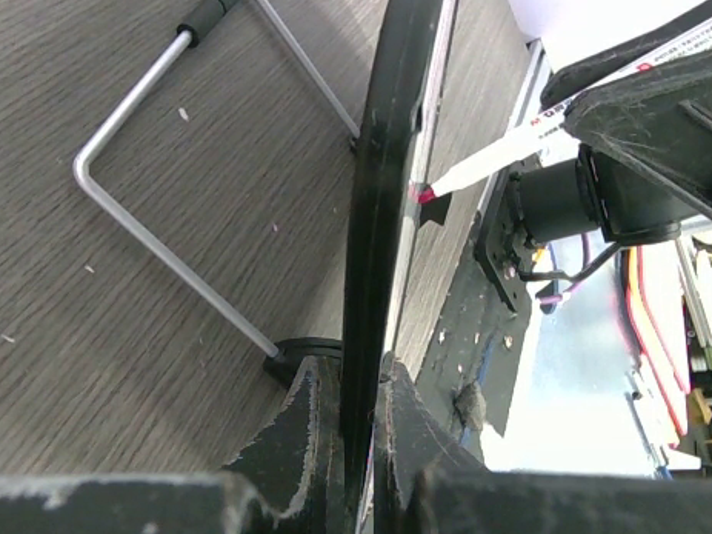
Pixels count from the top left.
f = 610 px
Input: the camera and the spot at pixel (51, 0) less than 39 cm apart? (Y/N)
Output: Y
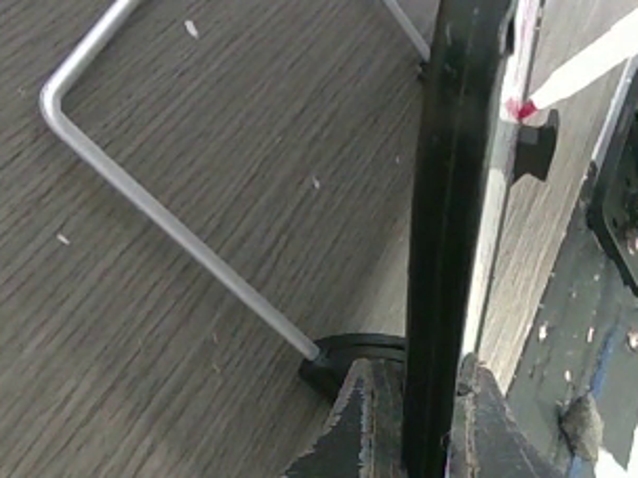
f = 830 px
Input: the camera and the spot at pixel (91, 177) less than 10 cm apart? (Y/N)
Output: N
